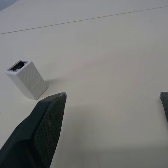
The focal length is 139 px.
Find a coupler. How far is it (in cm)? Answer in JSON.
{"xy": [26, 79], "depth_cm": 12.4}
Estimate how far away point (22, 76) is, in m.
0.12
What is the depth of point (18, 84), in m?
0.13
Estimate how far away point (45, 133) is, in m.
0.07
